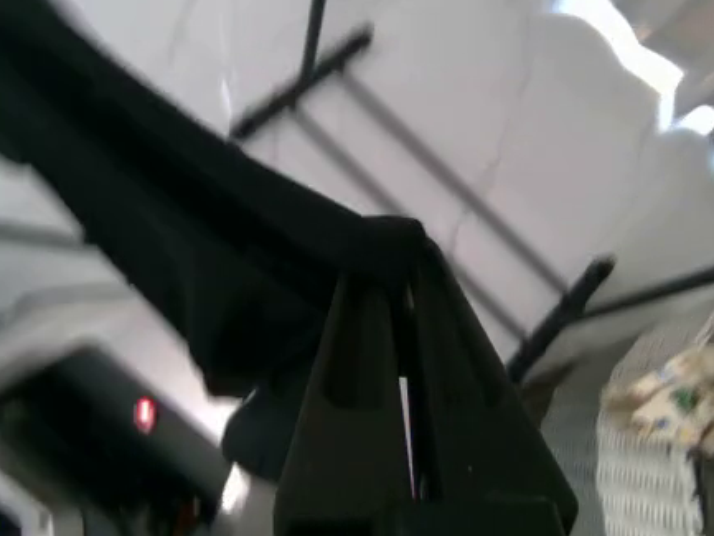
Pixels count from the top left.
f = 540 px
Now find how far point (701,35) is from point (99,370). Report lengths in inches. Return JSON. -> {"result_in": 51.3}
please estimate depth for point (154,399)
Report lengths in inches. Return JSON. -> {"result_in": 27.0}
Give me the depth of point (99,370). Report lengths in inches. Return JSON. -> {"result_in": 26.9}
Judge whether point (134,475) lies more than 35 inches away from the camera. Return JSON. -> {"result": false}
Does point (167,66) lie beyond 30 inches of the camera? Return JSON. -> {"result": true}
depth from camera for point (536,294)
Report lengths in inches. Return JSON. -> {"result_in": 43.6}
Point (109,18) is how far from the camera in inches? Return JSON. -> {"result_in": 42.3}
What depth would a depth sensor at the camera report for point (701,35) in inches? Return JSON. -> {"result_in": 44.1}
